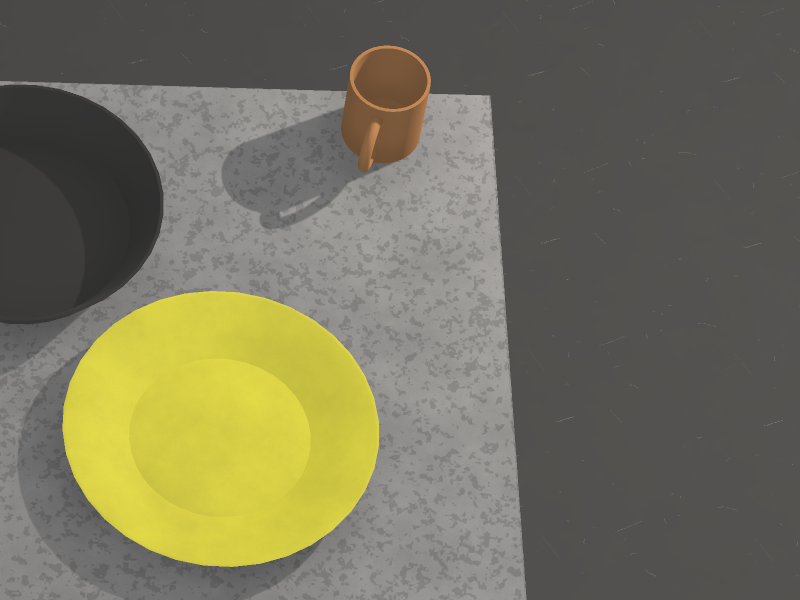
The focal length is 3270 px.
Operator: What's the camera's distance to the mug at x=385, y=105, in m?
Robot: 2.91 m
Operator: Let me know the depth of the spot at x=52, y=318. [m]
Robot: 2.71 m
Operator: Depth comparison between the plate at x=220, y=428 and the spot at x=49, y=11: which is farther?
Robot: the spot at x=49, y=11
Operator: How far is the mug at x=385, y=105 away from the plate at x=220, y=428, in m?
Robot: 0.37 m
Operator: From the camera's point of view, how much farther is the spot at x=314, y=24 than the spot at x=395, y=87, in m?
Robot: 1.07 m
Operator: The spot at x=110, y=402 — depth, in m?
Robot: 2.71 m
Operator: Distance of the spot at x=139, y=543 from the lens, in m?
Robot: 2.63 m
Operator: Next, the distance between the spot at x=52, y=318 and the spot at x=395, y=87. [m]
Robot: 0.39 m
